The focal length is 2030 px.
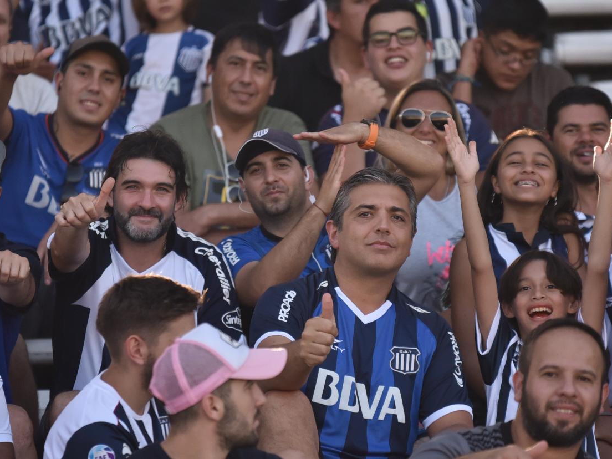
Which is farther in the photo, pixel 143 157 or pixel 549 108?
pixel 549 108

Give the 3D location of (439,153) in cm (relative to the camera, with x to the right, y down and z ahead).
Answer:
(66, -37, 999)

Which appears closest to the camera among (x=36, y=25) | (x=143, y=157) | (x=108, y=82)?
(x=143, y=157)

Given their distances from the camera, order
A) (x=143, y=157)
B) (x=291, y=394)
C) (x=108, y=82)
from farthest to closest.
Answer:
(x=108, y=82) > (x=143, y=157) > (x=291, y=394)

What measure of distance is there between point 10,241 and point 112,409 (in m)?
2.98

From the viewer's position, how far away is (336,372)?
7715 millimetres

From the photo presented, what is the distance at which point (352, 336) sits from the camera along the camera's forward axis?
7.86m

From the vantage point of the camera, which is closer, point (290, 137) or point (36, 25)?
point (290, 137)

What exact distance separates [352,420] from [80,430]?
1541 millimetres

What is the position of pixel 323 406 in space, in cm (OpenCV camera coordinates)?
(7, 66, 761)

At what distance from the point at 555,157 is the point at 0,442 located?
3.39 meters

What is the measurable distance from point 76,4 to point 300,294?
20.5ft

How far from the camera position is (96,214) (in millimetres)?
7627

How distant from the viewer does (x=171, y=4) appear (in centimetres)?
1266

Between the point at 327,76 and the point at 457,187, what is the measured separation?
2442 mm

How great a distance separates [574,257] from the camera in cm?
932

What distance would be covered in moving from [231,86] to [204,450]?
545 cm

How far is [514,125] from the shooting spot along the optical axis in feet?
41.4

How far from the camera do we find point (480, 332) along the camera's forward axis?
26.9ft

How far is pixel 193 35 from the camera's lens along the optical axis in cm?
1276

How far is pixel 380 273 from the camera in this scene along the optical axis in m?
7.96

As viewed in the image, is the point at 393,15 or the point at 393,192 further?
the point at 393,15

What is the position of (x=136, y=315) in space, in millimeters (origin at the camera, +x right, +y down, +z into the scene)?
(-563, 286, 6741)
